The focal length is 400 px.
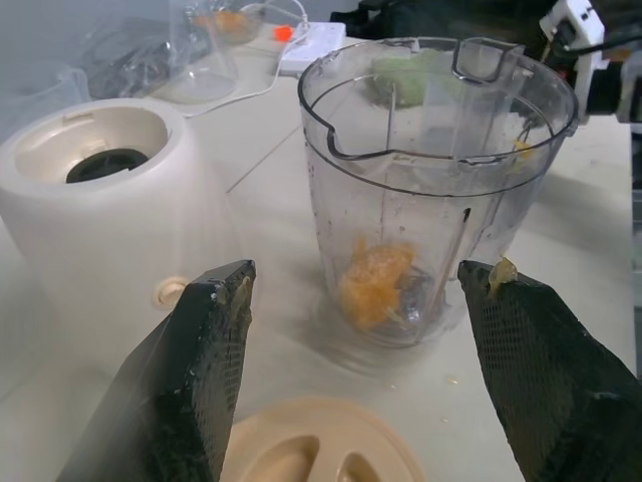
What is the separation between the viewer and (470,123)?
24.6 centimetres

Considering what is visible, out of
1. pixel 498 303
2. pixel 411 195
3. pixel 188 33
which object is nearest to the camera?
pixel 498 303

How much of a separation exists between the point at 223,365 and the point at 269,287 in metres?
0.262

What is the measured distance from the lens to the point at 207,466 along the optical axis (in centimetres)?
6.3

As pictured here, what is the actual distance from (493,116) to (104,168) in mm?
232

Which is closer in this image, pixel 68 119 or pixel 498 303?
pixel 498 303

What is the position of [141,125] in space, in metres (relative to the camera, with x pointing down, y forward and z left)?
(-0.077, 0.252, 0.115)

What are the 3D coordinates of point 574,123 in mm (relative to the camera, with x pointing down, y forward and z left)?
(-51, 161, -106)

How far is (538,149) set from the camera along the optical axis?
15.3cm

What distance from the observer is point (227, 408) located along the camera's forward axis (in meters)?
0.073

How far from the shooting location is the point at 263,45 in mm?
725

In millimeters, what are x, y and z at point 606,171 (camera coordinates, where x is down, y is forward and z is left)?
(-84, 444, -328)

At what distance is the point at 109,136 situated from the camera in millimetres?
248

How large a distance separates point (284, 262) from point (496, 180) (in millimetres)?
221

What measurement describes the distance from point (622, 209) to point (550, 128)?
29.2 cm

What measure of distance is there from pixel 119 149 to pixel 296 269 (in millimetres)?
165

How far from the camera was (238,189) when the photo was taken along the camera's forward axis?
0.423 m

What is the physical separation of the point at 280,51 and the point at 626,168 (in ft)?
1.841

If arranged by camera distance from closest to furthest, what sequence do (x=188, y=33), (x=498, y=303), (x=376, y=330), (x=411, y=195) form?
(x=498, y=303) < (x=411, y=195) < (x=376, y=330) < (x=188, y=33)

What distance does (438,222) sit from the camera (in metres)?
0.176

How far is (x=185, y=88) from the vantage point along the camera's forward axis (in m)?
0.572

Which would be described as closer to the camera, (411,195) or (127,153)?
(411,195)

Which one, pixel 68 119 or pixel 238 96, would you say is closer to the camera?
pixel 68 119
